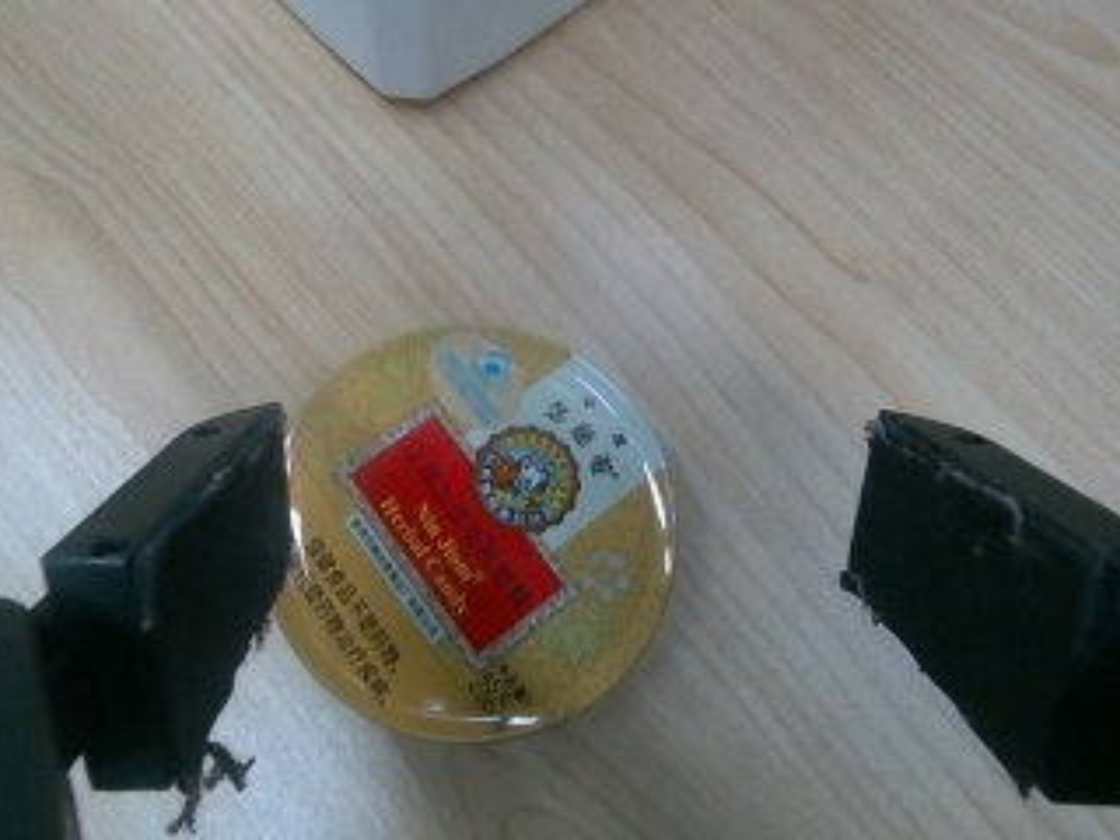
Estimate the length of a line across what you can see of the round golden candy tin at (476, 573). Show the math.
True size ~ 6.8 cm
Edges: (463, 741), (495, 329)
Apparent size = sqrt((495 - 463)**2 + (741 - 329)**2) = 413 px
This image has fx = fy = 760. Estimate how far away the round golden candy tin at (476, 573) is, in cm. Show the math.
Depth = focal length * true size / apparent size = 760 * 6.8 / 413 = 12.5 cm
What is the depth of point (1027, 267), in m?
0.17
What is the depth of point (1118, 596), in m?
0.06
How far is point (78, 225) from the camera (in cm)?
16.2
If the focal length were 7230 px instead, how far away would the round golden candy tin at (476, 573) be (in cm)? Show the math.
Depth = focal length * true size / apparent size = 7230 * 6.8 / 413 = 119.0 cm
